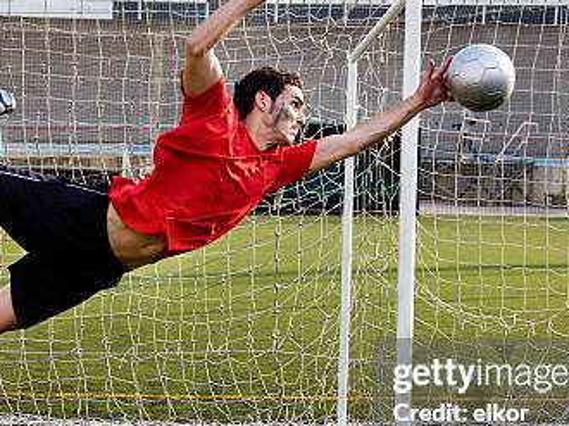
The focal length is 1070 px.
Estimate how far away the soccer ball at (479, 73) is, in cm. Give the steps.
Opposite edges: (444, 77), (515, 77)
True size: about 29.9 cm
Size in pixels = 515 - 444 = 71 px
Depth = focal length * true size / size in pixels = 1070 * 29.9 / 71 = 450.6 cm
